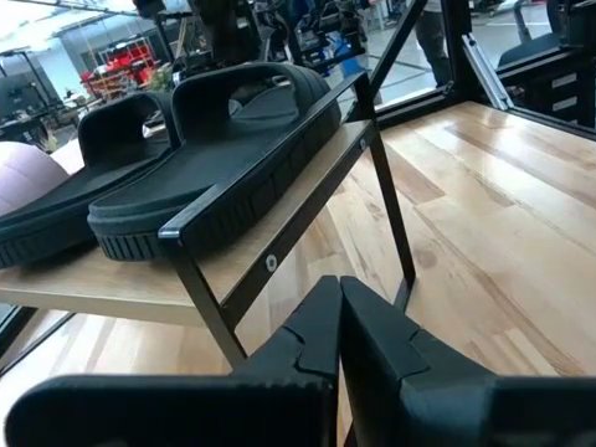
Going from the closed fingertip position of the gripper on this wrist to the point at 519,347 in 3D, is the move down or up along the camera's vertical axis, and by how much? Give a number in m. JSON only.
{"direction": "down", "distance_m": 0.061}

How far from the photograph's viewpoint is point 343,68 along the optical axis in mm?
1878

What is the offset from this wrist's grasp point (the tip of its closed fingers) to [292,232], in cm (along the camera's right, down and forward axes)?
(-1.6, -1.6, 8.4)

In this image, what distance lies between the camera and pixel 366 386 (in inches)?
3.02

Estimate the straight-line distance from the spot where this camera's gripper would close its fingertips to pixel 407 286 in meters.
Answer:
0.25

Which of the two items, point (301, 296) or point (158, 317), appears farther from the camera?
point (301, 296)

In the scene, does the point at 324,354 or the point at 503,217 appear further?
the point at 503,217

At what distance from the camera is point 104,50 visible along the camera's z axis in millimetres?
4273

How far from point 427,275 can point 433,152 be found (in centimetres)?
28.2

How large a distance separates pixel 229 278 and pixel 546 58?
81.1cm

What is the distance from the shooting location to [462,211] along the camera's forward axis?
0.41 m

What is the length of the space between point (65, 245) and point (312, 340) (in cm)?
20.0

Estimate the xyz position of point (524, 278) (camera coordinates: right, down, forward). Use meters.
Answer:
(0.177, 0.043, 0.307)

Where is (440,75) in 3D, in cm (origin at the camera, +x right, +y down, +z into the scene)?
(27.1, -28.3, 75.9)

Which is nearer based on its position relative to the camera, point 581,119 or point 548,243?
point 548,243

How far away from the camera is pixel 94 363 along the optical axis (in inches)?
15.53

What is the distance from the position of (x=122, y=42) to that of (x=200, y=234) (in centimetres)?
492.1

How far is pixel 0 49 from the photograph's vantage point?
396.2cm

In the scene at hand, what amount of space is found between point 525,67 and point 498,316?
24.46 inches

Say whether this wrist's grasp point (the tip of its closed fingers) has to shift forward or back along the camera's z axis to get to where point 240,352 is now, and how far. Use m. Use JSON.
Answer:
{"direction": "forward", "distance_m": 0.045}

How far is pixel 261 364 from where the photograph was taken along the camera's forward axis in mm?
61

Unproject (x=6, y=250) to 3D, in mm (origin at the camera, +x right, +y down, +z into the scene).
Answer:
(-154, 14, 214)

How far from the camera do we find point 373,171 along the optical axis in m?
0.58

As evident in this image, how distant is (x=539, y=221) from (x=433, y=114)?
411 mm

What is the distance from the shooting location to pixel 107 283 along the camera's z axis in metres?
0.19

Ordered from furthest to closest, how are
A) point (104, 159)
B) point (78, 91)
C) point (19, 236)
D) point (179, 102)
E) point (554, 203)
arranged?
1. point (78, 91)
2. point (554, 203)
3. point (104, 159)
4. point (179, 102)
5. point (19, 236)

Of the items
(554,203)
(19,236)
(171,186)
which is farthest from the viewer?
(554,203)
